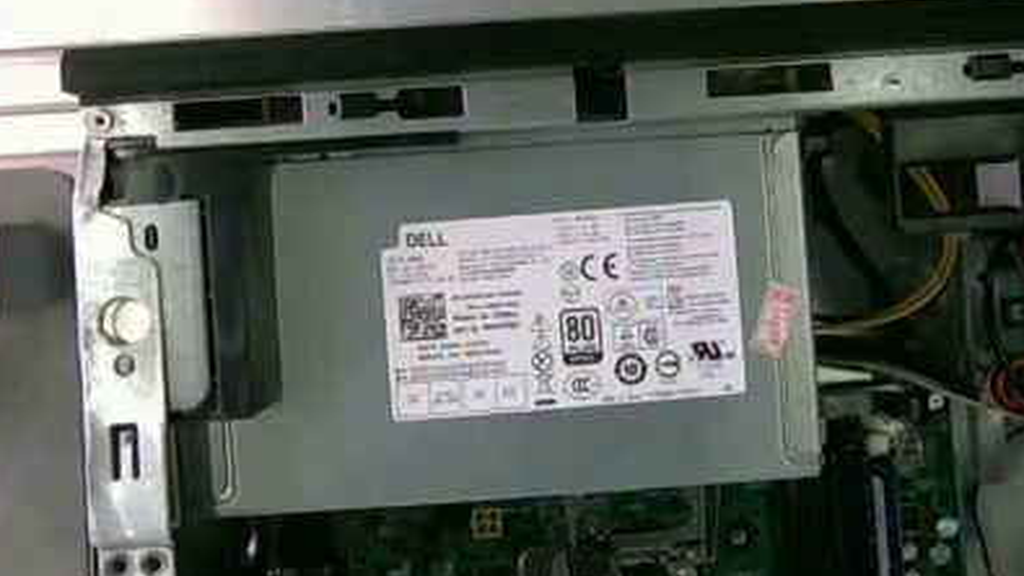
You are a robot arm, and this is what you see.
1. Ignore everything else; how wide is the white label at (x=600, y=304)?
4.2 centimetres
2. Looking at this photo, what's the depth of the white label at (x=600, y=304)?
22.4 centimetres
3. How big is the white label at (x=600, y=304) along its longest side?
7.6 centimetres
